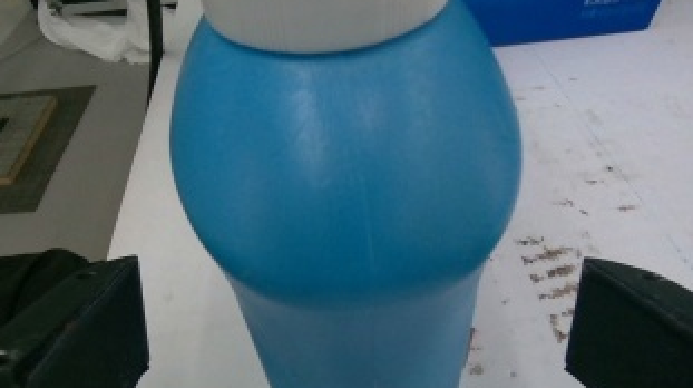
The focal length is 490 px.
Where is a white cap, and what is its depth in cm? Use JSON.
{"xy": [297, 18], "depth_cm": 5.2}
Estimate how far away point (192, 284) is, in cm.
25.5
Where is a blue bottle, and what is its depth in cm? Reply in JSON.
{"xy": [346, 157], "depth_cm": 5.5}
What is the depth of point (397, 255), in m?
0.057
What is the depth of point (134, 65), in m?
1.742
